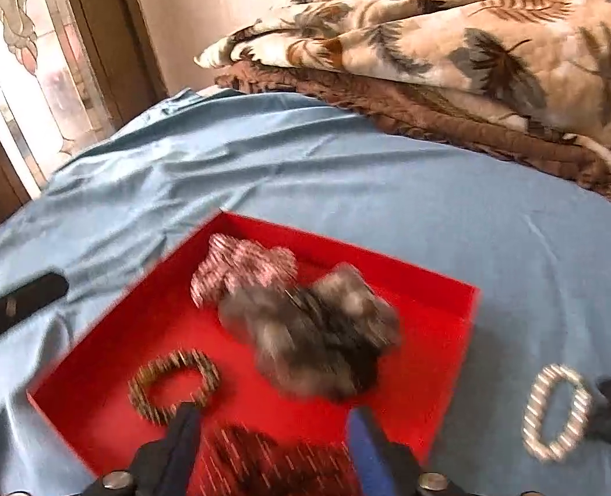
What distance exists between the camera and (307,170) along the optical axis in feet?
1.466

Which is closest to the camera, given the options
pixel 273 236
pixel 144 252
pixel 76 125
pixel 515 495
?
pixel 515 495

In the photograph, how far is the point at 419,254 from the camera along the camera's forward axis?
31.4cm

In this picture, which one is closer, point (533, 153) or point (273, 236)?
point (273, 236)

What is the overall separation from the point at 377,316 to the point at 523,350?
126 mm

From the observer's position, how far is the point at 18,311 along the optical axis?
0.397ft

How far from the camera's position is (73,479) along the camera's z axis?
162 mm

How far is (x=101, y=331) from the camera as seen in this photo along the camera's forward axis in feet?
0.759

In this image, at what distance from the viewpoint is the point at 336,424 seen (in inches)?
7.70

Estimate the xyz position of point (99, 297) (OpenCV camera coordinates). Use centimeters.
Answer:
(-19.7, 4.0, 30.1)

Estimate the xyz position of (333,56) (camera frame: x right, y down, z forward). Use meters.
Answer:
(0.050, -0.313, 0.522)

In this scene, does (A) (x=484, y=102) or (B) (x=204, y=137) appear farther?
(B) (x=204, y=137)

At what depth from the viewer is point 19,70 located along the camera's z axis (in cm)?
67.2

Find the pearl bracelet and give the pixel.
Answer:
[558,412]

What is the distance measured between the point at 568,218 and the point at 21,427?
586 mm

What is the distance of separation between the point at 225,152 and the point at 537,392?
18.90 inches

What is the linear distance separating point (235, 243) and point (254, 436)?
0.167m

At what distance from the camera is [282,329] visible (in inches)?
7.18

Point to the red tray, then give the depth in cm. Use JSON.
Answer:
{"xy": [454, 323], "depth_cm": 24.8}
